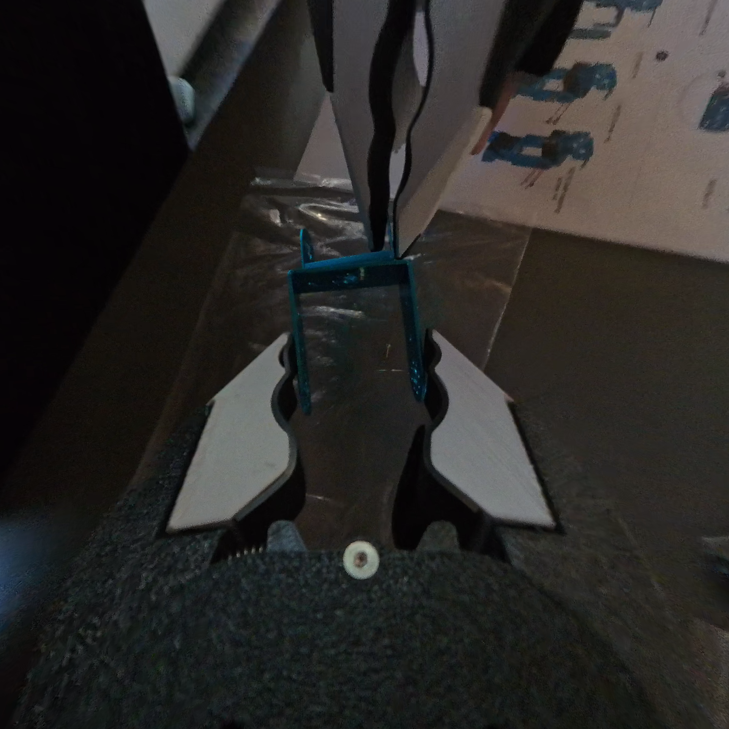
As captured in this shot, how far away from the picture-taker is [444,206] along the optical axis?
6.82 inches

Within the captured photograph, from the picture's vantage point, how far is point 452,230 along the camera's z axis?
170mm

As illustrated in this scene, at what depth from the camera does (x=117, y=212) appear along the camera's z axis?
219 mm

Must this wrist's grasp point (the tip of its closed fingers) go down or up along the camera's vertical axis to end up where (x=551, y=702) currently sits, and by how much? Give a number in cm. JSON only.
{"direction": "down", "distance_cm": 5.7}

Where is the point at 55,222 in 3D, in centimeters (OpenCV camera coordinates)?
(-19.2, -8.8, 19.0)

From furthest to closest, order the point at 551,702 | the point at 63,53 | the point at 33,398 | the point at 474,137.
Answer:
the point at 33,398 > the point at 63,53 > the point at 474,137 > the point at 551,702

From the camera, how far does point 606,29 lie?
6.47 inches

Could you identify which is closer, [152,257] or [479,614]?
[479,614]

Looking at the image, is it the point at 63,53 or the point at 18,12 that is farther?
the point at 63,53

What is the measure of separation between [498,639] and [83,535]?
0.265 metres

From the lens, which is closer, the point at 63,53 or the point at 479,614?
the point at 479,614

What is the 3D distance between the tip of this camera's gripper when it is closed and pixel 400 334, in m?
0.026

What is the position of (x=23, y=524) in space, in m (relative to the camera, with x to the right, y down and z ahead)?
(-0.238, 0.111, 0.213)

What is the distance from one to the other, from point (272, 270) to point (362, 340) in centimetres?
7.6

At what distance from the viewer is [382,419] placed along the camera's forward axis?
0.538 feet

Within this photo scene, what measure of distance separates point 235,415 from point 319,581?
52 mm

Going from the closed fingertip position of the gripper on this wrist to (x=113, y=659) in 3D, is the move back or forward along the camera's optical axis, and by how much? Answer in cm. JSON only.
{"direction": "back", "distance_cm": 11.1}

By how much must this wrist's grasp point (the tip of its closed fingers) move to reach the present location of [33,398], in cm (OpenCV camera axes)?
(-23.2, 3.9, 6.3)

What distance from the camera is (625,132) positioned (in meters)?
0.156

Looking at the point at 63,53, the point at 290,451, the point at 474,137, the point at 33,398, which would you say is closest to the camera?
the point at 290,451

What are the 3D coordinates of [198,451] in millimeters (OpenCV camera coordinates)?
(-41, 22, 76)

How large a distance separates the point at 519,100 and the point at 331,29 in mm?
117

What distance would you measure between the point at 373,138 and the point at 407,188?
0.024 meters

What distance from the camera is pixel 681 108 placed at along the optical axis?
0.495 ft

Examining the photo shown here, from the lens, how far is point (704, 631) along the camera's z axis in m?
0.120

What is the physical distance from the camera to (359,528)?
0.159 metres

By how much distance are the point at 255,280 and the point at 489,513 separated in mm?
184
